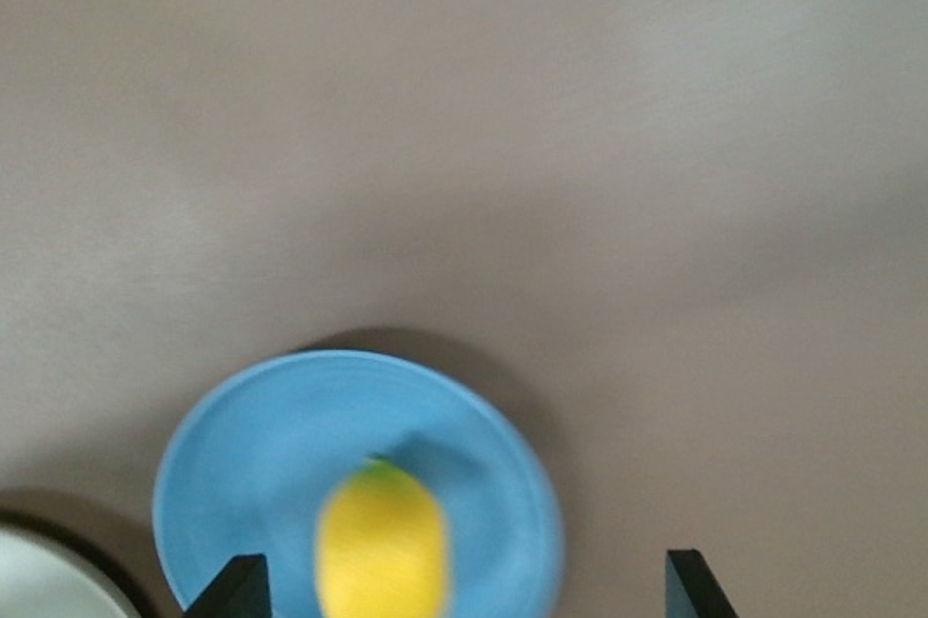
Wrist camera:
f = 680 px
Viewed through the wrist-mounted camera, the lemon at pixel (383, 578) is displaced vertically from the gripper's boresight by 70 mm down.
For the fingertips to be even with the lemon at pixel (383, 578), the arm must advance 123 mm.
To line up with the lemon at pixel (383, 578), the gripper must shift left.
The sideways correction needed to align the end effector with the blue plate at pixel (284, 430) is 102 mm left.
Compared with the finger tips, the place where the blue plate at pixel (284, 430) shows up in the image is higher.
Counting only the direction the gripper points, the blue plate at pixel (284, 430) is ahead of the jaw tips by 172 mm.
